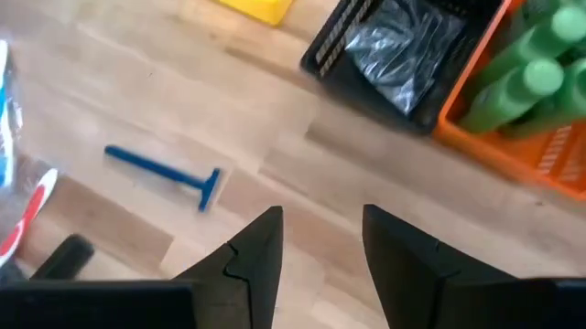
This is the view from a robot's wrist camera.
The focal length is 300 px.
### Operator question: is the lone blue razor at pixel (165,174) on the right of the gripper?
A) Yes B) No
B)

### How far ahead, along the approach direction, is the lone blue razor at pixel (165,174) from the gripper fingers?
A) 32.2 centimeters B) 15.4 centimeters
B)

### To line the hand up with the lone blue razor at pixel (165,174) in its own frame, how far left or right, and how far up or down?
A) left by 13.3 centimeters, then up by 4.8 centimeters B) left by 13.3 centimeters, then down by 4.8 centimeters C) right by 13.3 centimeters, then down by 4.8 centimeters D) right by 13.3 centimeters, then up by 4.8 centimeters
B)

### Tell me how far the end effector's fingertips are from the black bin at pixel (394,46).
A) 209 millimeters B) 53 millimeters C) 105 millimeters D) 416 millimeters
A)

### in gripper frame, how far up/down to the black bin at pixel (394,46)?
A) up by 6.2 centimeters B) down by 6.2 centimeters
A)

